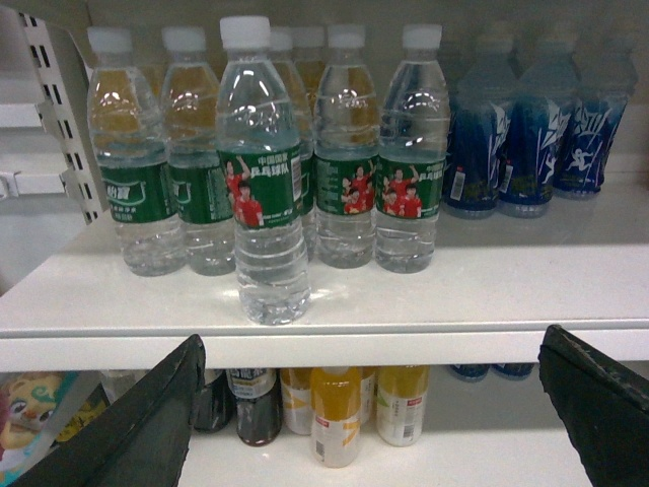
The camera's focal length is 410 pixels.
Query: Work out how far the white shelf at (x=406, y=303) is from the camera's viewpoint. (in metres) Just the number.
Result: 0.373
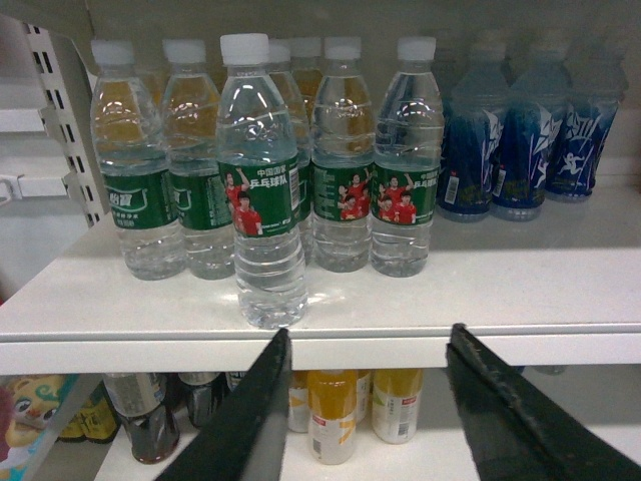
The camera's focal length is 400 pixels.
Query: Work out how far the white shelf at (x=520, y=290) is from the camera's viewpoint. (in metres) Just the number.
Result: 0.402
